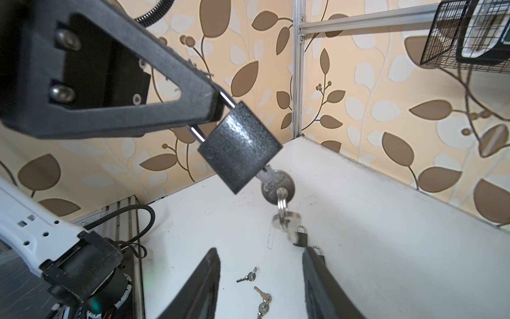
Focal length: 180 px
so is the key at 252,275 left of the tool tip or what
Yes
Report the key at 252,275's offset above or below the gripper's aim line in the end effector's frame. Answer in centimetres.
Shift 28.6 centimetres down.
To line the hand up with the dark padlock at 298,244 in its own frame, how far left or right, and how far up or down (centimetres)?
Shift 8.8 centimetres right and 26.9 centimetres down.
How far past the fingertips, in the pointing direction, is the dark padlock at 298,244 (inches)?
8.6 inches in the pointing direction.
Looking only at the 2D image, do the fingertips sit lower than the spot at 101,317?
No.
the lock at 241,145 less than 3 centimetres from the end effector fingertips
No
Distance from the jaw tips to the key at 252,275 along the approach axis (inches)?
6.5 inches forward.
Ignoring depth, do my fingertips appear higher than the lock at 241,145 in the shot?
No.
